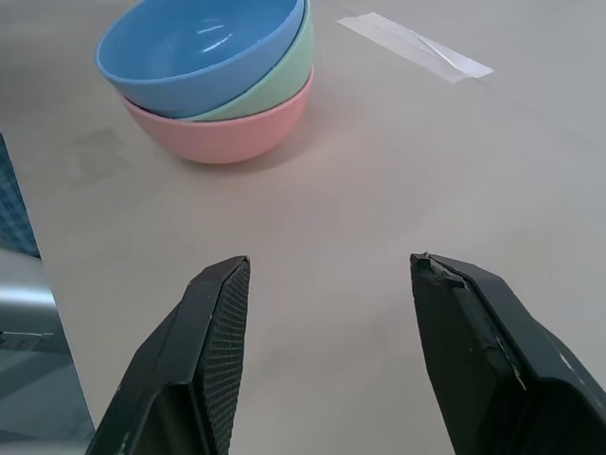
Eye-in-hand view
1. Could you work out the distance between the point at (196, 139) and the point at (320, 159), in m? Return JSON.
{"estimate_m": 0.102}
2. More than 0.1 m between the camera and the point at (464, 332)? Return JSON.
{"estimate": false}
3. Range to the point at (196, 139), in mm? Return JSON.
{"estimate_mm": 240}
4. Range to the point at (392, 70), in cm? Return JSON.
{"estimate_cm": 38.3}
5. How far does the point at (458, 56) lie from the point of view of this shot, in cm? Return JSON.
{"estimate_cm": 40.4}
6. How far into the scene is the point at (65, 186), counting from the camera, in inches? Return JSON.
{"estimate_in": 11.5}
